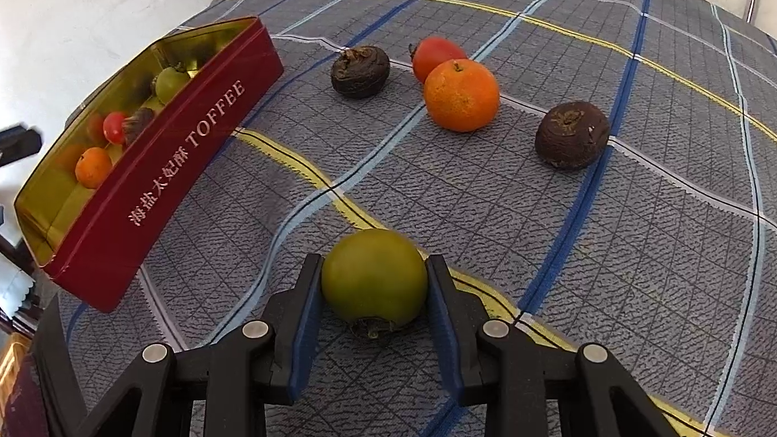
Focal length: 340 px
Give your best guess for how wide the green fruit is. It measures about 3.5 cm.
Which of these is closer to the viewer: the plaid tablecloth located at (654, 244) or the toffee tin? Going with the plaid tablecloth.
